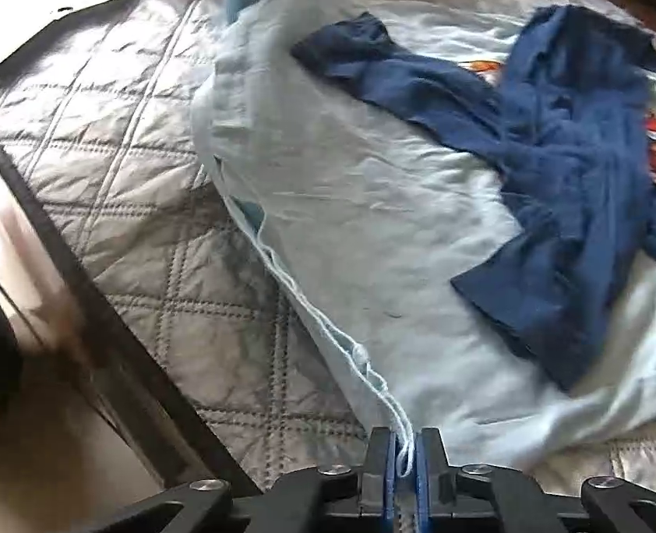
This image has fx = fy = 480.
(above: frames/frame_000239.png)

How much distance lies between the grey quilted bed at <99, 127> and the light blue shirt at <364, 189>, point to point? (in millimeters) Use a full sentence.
A string stretched from the grey quilted bed at <99, 127> to the light blue shirt at <364, 189> would measure 162 millimetres.
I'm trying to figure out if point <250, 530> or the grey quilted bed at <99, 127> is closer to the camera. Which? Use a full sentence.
In the depth comparison of point <250, 530> and the grey quilted bed at <99, 127>, the closer one is point <250, 530>.
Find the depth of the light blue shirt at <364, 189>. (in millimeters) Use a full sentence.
The light blue shirt at <364, 189> has a depth from the camera of 265 millimetres.
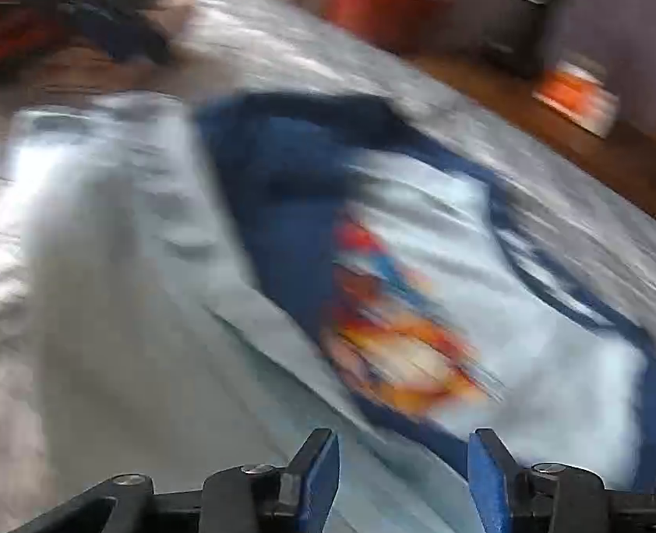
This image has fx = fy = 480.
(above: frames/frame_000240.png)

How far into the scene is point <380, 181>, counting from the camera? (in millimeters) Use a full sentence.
Point <380, 181> lies at roughly 324 millimetres from the camera.
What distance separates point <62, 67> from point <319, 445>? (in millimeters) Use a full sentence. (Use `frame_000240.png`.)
The real-world distance between point <62, 67> and point <319, 445> is approximately 374 millimetres.
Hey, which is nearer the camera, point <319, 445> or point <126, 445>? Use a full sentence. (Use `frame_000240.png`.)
When point <319, 445> and point <126, 445> are compared by distance to the camera, the closer is point <319, 445>.
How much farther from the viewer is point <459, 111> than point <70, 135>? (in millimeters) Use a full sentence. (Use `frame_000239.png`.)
The depth of point <459, 111> exceeds that of point <70, 135> by 46 millimetres.
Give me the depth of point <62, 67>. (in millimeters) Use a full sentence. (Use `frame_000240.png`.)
Measured from the camera, point <62, 67> is 347 millimetres away.
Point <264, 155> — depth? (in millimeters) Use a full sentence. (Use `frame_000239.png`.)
From the lens, point <264, 155> is about 265 millimetres away.
